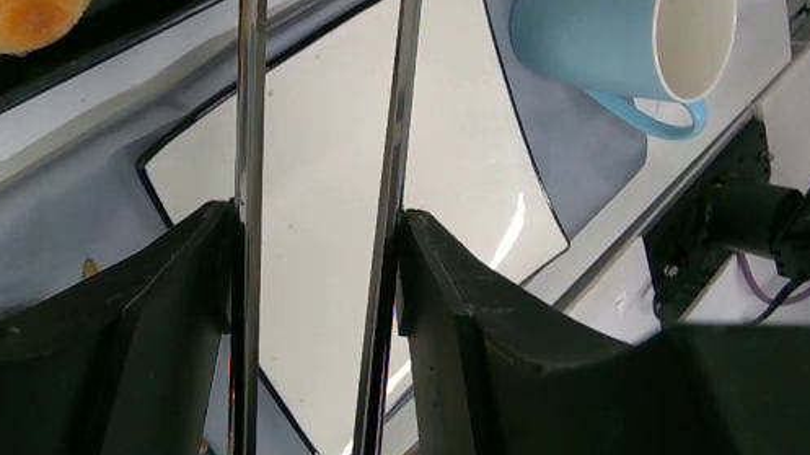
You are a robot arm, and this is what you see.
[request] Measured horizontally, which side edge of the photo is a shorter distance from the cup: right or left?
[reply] Right
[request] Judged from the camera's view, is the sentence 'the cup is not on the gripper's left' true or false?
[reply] True
